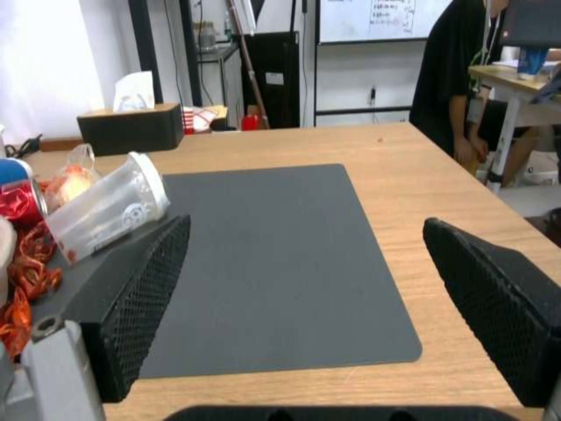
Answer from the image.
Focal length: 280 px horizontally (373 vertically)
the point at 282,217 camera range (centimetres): 45.9
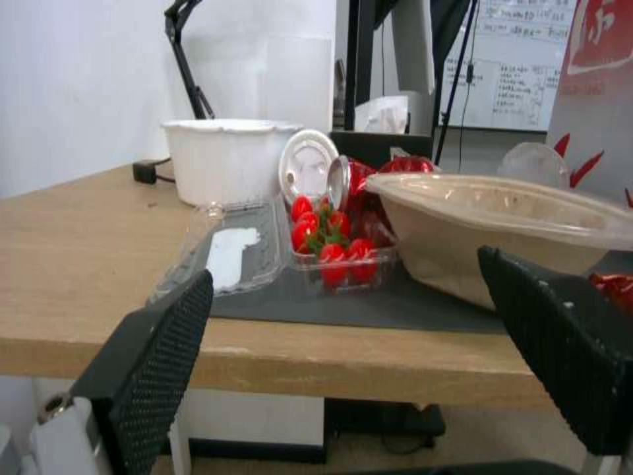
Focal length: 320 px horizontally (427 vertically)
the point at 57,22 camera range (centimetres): 74.9
